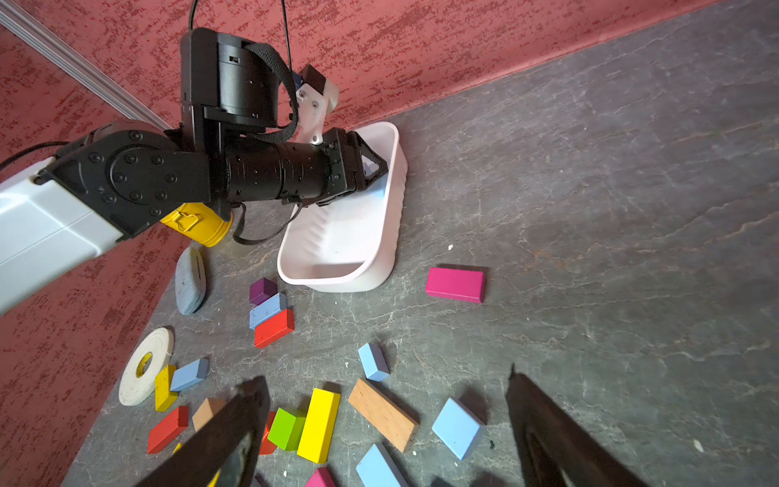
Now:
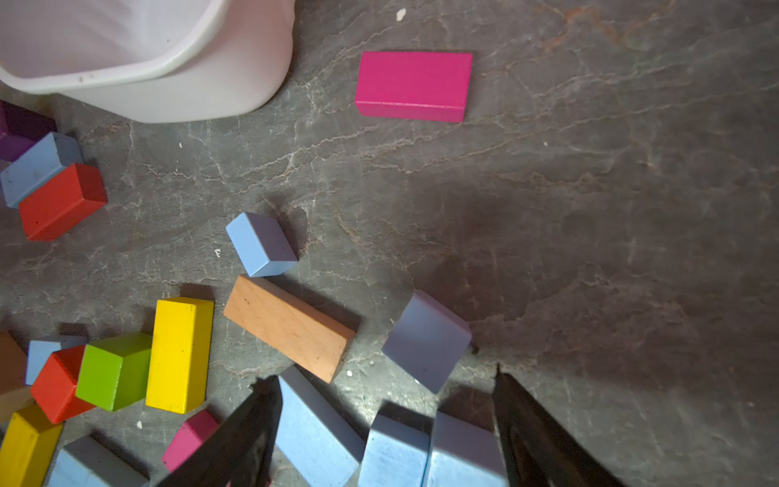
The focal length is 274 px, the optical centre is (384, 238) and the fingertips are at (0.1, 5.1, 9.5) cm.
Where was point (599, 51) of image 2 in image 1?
[553, 272]
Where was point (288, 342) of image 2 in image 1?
[381, 422]
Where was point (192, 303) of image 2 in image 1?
[332, 392]
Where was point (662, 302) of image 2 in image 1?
[608, 426]
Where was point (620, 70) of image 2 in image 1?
[565, 282]
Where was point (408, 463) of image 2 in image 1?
out of view
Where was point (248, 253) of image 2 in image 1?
[368, 365]
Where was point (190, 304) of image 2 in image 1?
[330, 392]
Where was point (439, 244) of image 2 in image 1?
[469, 372]
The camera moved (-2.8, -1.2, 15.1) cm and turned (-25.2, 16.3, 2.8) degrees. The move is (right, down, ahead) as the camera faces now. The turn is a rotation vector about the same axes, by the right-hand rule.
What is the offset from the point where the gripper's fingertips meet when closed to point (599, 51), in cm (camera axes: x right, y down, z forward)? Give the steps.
Same point in image 1: (553, 272)
Lens distortion: small
Corrected for the turn = (553, 272) rotated by (25.2, -16.3, -2.8) degrees = (462, 145)
Parallax in x = 462 - 599 = -137 px
Pixels from centre = 462 - 384 = 78 px
Depth = (focal length · move right - pixels from centre · move ahead) / parallax = (274 · (-2.8) - 78 · 15.1) / (-137) = (-767.2 - 1177.8) / (-137) = -1945 / (-137) = 14.2 cm
Right of the camera ≈ 11.2 cm
Down from the camera ≈ -9.1 cm
From the fingertips = (right, down, depth) - fingertips = (11.2, -9.1, 14.2) - (0.1, 5.1, 9.5) = (11.1, -14.2, 4.7) cm
Between the fingers? no
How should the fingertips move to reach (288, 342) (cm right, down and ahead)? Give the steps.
Same point in image 1: (381, 422)
Lens distortion: small, but non-square pixels can throw off triangulation
Estimated depth ≈ 15.0 cm
Right of the camera ≈ -5.3 cm
Down from the camera ≈ 5.3 cm
From the fingertips = (right, down, depth) - fingertips = (-5.3, 5.3, 15.0) - (0.1, 5.1, 9.5) = (-5.4, 0.2, 5.5) cm
Between the fingers? no
